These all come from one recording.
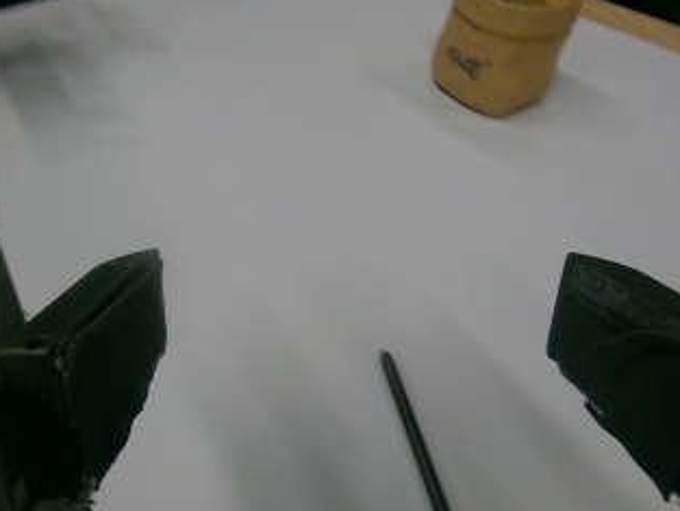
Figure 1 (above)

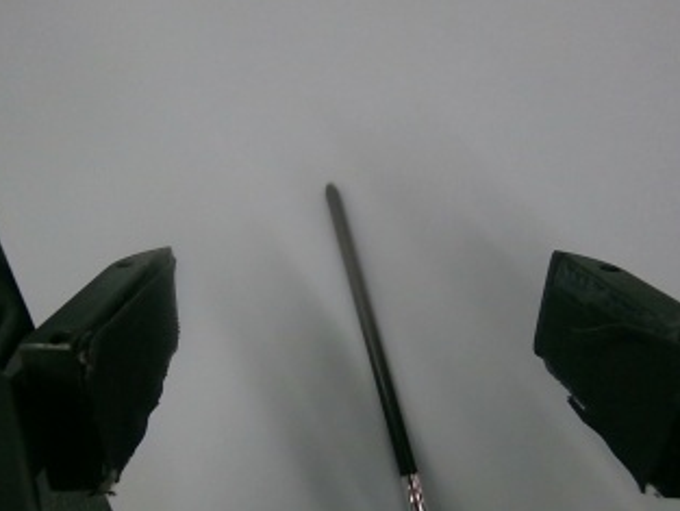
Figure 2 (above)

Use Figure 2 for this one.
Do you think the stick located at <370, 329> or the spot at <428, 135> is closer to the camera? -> The stick located at <370, 329>.
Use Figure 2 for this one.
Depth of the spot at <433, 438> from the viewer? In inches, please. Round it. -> 6 inches.
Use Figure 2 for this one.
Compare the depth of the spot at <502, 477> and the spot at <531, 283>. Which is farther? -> The spot at <531, 283>.
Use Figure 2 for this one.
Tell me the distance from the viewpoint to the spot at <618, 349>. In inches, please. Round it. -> 3 inches.
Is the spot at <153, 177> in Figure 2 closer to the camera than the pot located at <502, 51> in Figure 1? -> Yes.
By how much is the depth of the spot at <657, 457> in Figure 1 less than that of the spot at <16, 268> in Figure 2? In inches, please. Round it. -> 5 inches.
